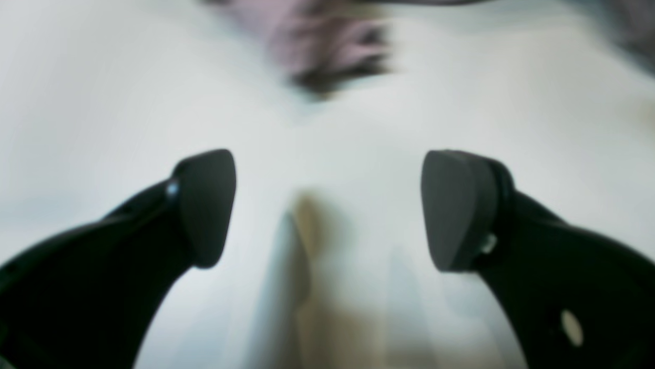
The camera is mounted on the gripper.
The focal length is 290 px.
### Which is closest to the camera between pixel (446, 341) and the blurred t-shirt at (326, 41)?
pixel (446, 341)

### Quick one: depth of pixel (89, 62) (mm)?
approximately 182mm

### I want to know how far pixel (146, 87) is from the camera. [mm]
approximately 176mm

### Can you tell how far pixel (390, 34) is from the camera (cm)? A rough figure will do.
approximately 20cm

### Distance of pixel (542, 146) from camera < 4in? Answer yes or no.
no

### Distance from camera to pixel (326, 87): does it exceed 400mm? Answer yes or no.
no

